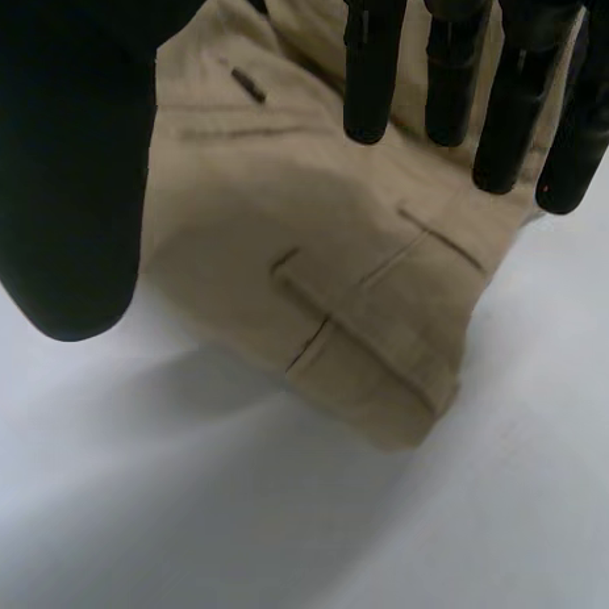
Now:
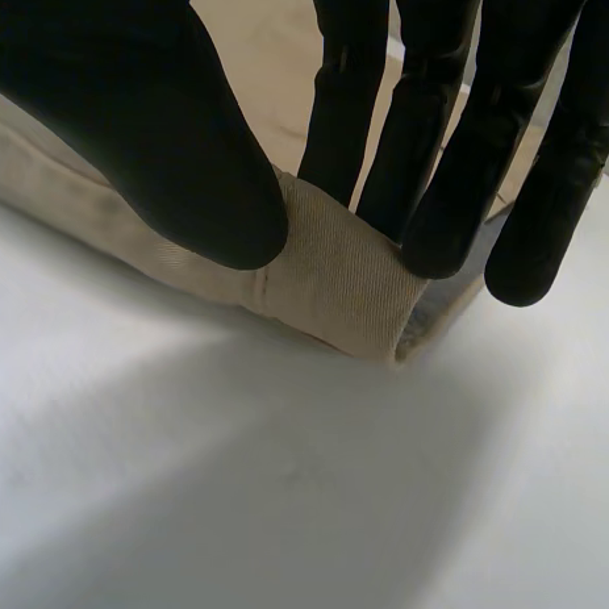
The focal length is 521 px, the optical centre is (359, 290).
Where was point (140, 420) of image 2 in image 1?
[521, 478]
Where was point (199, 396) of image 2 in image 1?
[544, 459]
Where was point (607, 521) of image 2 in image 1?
out of view
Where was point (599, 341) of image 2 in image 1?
out of view
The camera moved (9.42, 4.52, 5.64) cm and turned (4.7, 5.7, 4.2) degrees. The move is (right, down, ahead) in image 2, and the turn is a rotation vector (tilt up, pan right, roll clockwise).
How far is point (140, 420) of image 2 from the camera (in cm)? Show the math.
Same point in image 1: (521, 478)
Lens distortion: small
Without the rotation = (521, 478) rotated by (-4.7, -5.7, -4.2) degrees = (485, 511)
Parallax in x = 485 − 140 = 345 px
Pixels from centre = 485 − 359 = 126 px
Depth = (focal length × move right − pixels from centre × move ahead) / parallax = (521 × 9.42 − 126 × 5.64) / 345 = (4907.82 − 710.64) / 345 = 4197.18 / 345 = 12.2 cm
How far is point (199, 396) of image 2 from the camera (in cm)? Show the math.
Same point in image 1: (544, 459)
Lens distortion: small
Without the rotation = (544, 459) rotated by (-4.7, -5.7, -4.2) degrees = (505, 489)
Parallax in x = 505 − 199 = 306 px
Pixels from centre = 505 − 359 = 146 px
Depth = (focal length × move right − pixels from centre × move ahead) / parallax = (521 × 9.42 − 146 × 5.64) / 306 = (4907.82 − 823.44) / 306 = 4084.38 / 306 = 13.3 cm
